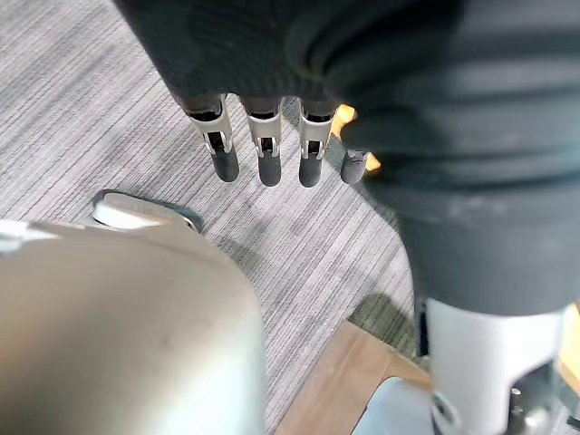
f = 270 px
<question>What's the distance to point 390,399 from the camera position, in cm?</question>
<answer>Its depth is about 44.5cm.</answer>
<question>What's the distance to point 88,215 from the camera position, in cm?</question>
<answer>Maybe 46.9cm.</answer>
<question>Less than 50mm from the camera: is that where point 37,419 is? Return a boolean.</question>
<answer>false</answer>
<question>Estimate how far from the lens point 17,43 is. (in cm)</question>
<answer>About 42.9cm.</answer>
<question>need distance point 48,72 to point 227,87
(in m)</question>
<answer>approx 0.576m</answer>
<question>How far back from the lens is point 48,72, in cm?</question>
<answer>44.4cm or so.</answer>
